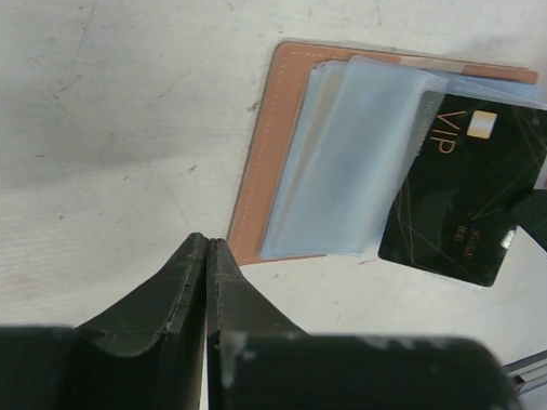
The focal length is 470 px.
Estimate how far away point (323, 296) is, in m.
0.277
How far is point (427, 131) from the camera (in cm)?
20.4
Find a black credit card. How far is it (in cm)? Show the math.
Pixel: (450, 225)
Edge pixels: (431, 270), (502, 103)
Size in the image = √((502 - 431)² + (270 - 103)²) = 181 px
Real size ≈ 8.3 cm
Depth = focal length · real size / size in the image = 470 · 8.3 / 181 = 21.6 cm
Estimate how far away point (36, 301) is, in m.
0.189
